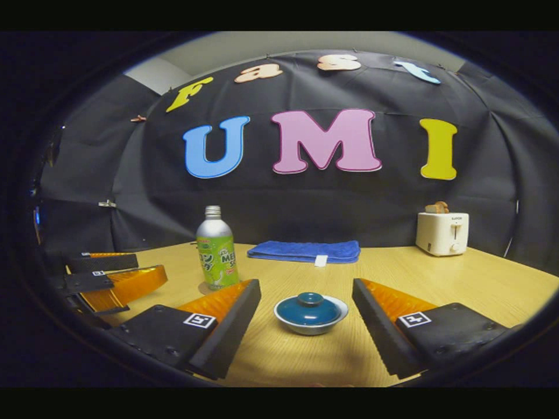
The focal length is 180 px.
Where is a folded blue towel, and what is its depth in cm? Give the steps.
Position in the image: (305, 251)
Edges: (247, 254), (360, 253)
Apparent span = √((360 − 247)² + (254 − 253)²) = 113 px
Physical span ≈ 36.7 cm
Distance = focal length × physical span ÷ apparent span = 180 × 36.7 ÷ 113 = 58.5 cm
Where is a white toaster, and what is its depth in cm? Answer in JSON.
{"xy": [443, 233], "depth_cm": 44.3}
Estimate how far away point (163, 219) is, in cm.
61.2
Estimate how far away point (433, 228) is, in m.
0.483
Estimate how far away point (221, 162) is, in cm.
62.6
